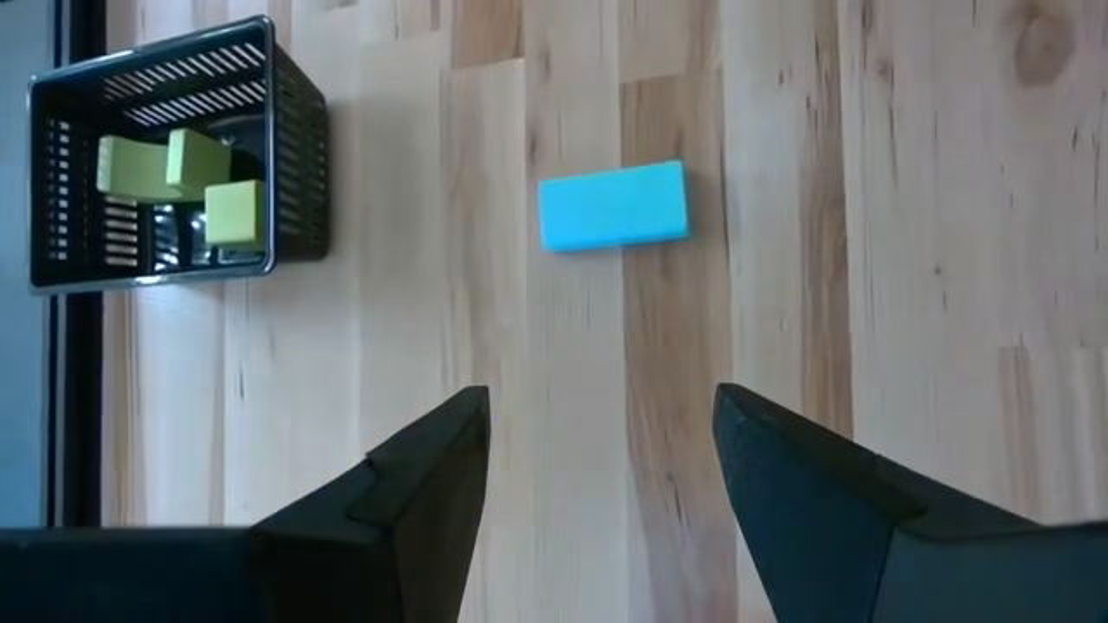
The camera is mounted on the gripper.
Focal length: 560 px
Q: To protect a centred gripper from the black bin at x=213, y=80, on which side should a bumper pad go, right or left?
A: left
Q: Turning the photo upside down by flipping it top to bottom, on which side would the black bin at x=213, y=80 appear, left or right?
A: left
